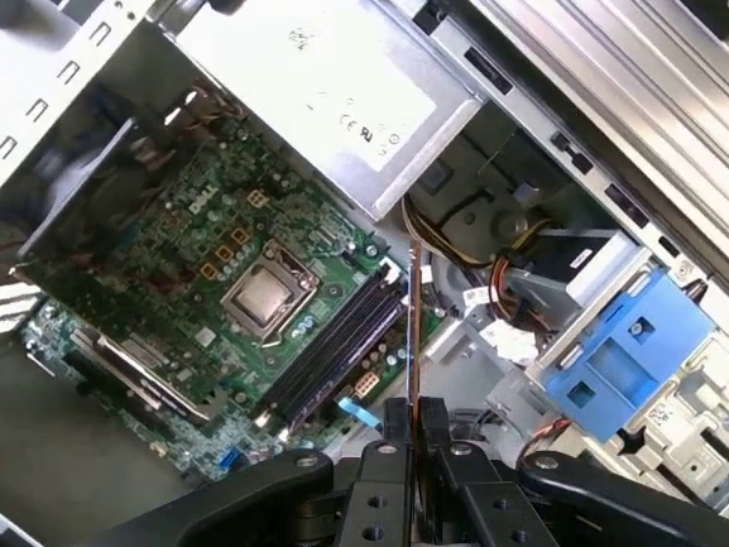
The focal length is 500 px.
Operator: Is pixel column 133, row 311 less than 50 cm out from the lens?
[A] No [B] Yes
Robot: [B]
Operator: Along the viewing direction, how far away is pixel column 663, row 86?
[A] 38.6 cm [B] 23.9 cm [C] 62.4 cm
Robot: [A]
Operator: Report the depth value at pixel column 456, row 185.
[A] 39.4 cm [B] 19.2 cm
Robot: [A]
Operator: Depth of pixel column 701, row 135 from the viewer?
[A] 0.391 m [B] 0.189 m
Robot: [A]
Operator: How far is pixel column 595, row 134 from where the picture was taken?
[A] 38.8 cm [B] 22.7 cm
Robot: [B]
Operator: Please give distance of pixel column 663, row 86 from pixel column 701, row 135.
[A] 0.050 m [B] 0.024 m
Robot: [A]
